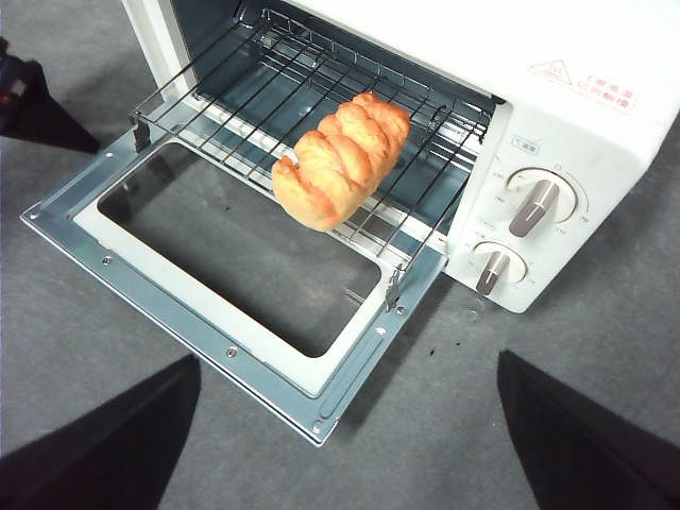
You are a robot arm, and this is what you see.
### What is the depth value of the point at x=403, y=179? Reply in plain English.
The point at x=403, y=179 has a depth from the camera of 42.9 centimetres.

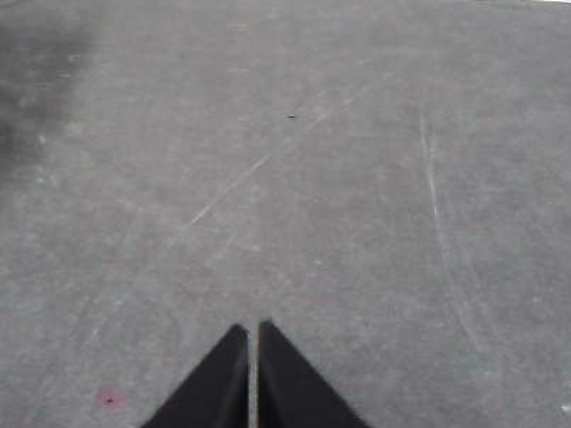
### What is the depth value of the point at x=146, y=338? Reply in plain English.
The point at x=146, y=338 has a depth from the camera of 27.1 centimetres.

